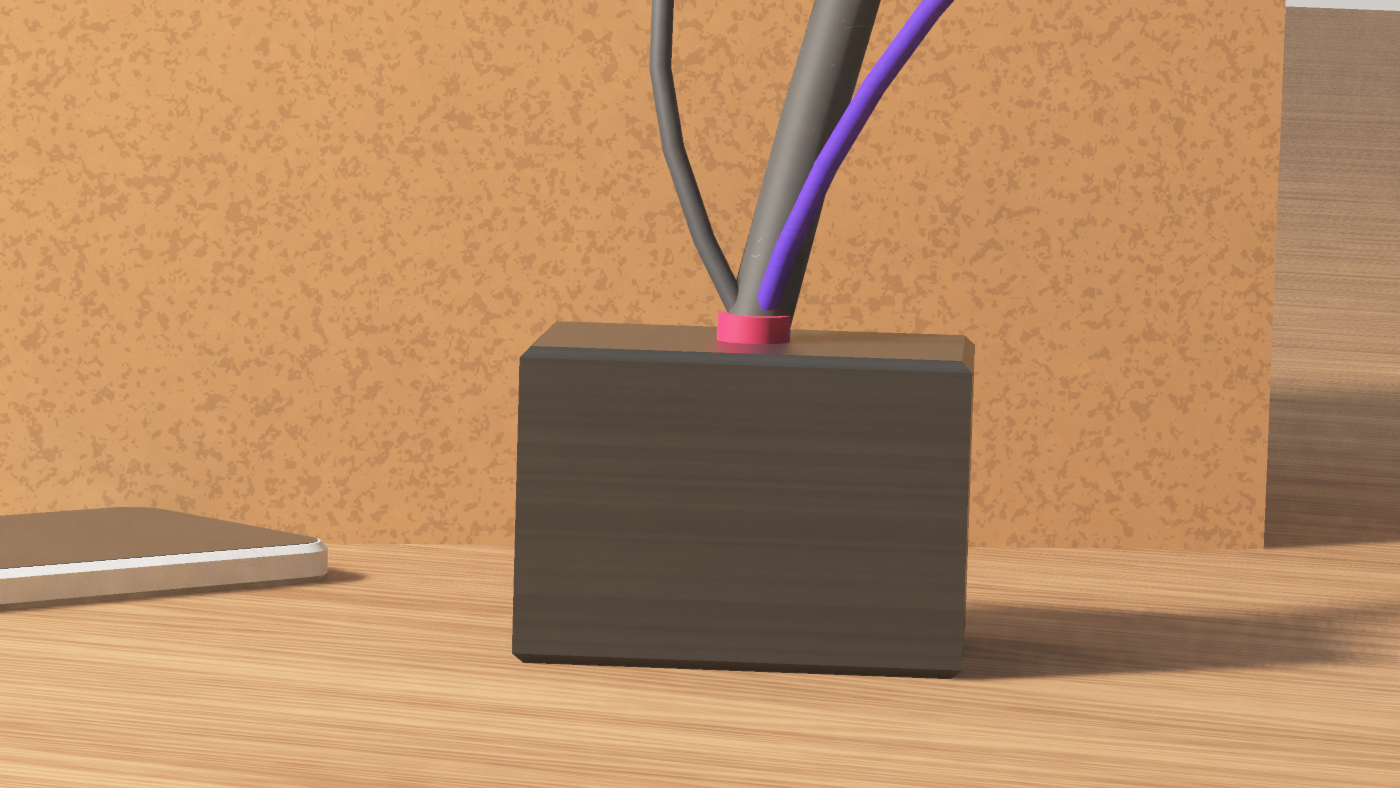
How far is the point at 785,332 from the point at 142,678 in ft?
0.461

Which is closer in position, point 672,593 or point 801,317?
point 672,593

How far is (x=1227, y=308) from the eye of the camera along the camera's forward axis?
3.882ft

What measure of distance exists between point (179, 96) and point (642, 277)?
4.25 inches

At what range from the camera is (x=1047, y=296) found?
3.858 ft

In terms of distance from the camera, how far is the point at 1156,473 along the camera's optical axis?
1184mm

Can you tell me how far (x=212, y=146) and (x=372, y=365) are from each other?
59 mm

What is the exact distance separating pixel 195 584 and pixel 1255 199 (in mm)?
264

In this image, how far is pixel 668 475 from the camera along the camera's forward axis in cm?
98.7

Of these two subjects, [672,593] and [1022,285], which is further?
[1022,285]

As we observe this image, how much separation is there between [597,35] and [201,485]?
12.9 cm

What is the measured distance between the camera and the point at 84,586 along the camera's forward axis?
1.052m

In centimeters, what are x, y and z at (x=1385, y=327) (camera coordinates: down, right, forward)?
(-2.2, 22.8, 177.6)

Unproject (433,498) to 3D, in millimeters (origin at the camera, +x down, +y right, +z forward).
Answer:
(23, -58, 1156)

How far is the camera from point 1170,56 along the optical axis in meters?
1.175

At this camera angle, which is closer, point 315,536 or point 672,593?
point 672,593

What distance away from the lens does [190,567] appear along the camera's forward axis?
3.507 ft

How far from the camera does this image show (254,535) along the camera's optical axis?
1.100m

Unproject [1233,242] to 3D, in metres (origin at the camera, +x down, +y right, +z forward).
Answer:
(-0.034, 0.118, 1.182)

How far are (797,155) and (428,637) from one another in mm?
116

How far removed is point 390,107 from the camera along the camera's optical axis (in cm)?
114.6
